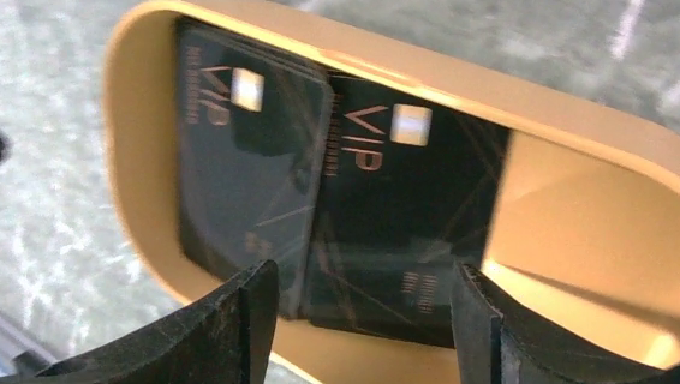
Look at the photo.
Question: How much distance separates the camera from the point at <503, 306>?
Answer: ~101 mm

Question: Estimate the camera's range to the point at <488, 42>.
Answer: ~142 mm

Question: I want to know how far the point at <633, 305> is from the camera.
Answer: ~136 mm

